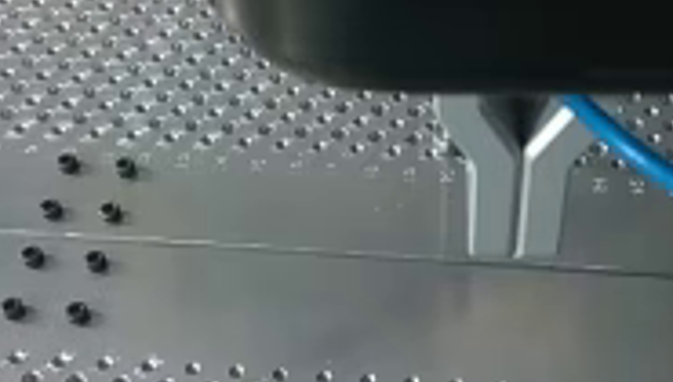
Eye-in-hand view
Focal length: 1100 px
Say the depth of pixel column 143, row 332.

52.4 centimeters

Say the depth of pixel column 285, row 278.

53.9 centimeters

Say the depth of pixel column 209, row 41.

64.9 centimeters

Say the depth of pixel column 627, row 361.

49.9 centimeters

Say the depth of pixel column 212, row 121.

60.8 centimeters

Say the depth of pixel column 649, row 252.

53.7 centimeters

